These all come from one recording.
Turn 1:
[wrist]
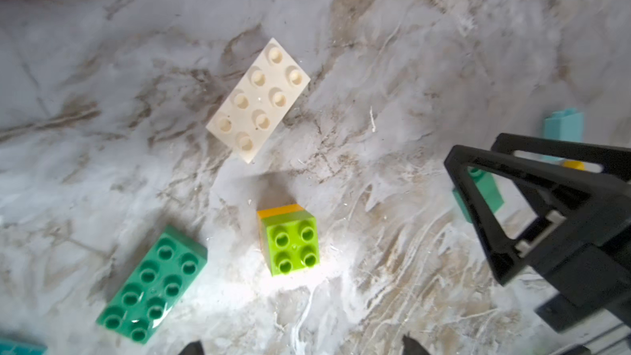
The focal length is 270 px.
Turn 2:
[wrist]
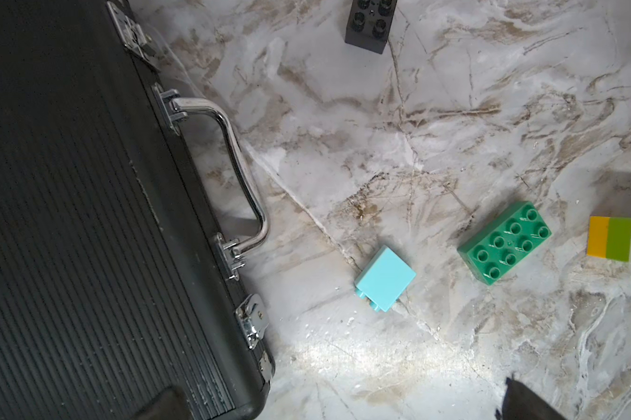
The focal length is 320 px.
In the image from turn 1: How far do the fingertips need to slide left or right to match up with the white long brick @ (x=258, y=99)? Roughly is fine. Left: 3 cm
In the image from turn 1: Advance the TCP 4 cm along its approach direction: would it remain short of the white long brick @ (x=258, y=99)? Yes
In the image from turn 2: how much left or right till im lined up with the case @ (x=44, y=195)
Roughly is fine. Left: 18 cm
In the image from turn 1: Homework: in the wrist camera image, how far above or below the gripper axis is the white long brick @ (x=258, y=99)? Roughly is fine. Up: 7 cm
